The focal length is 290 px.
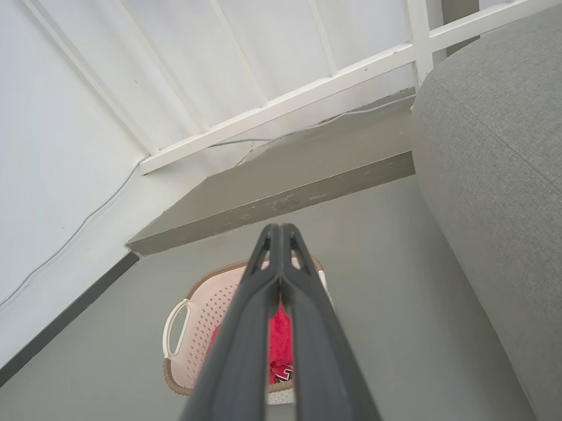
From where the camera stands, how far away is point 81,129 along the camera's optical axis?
76.0 centimetres

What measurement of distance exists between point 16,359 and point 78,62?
0.897 metres

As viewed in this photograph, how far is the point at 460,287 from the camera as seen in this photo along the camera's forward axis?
0.474 m

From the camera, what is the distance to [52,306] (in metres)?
0.851

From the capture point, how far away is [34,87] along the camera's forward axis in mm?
671

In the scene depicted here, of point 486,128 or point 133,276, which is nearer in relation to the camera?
point 486,128

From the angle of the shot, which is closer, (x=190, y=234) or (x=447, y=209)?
(x=447, y=209)

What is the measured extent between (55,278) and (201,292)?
600 mm

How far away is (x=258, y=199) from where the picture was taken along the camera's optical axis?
791 mm

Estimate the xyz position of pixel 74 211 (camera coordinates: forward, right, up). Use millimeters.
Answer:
(811, -602, -2)

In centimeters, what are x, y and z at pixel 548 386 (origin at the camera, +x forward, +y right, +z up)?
(22.2, 21.3, -14.0)

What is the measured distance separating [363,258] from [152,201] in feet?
2.316

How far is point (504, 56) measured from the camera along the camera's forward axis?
31.0cm

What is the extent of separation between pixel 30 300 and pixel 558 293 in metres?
1.135

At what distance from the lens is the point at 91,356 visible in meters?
0.739

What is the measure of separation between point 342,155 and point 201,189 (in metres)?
0.496

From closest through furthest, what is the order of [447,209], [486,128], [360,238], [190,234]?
[486,128], [447,209], [360,238], [190,234]

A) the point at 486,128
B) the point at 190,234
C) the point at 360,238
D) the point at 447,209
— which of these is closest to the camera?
the point at 486,128

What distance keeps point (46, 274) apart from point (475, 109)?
107.6 cm

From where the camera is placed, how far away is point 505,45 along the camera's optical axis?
32.1 cm

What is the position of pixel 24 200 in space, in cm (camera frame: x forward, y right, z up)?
(72.8, -68.7, 2.7)

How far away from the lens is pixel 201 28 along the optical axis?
2.703ft

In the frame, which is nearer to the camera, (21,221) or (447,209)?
(447,209)
